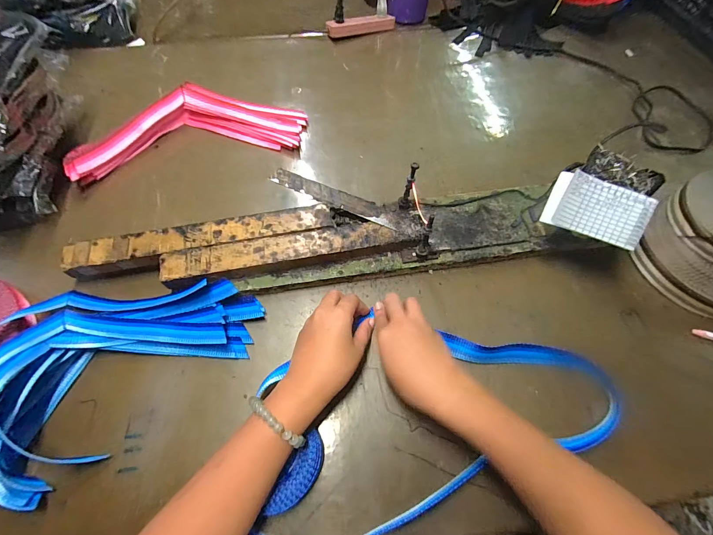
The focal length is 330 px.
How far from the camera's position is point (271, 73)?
0.645 meters

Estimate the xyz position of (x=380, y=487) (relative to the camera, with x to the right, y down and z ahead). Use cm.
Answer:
(2.4, 22.0, 33.3)

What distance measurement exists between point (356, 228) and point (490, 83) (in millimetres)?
478

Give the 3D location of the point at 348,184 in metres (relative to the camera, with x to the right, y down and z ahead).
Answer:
(-0.012, -0.128, 0.507)

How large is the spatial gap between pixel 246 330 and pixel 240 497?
171 millimetres

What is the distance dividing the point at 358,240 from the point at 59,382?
0.366 meters

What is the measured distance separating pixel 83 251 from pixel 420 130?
520 millimetres

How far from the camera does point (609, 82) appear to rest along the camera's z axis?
2.093 ft

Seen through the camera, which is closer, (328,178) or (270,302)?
(270,302)

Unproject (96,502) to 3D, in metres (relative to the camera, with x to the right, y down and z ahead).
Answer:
(-0.249, 0.226, 0.321)

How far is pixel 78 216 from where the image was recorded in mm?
474

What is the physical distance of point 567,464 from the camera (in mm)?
266

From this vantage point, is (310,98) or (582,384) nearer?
(582,384)

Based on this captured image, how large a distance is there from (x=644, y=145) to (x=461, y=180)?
0.338 metres

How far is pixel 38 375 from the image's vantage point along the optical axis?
34.0cm

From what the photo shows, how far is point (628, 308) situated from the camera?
0.425 metres

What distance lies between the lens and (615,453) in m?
0.372

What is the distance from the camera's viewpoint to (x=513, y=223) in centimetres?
45.7

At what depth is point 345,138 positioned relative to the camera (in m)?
0.553

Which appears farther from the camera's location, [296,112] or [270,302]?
[296,112]

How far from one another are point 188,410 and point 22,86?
0.434 meters

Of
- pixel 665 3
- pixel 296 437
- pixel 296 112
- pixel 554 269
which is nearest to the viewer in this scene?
pixel 296 437

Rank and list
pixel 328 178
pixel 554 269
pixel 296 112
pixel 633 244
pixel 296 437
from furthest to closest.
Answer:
pixel 296 112 → pixel 328 178 → pixel 554 269 → pixel 633 244 → pixel 296 437
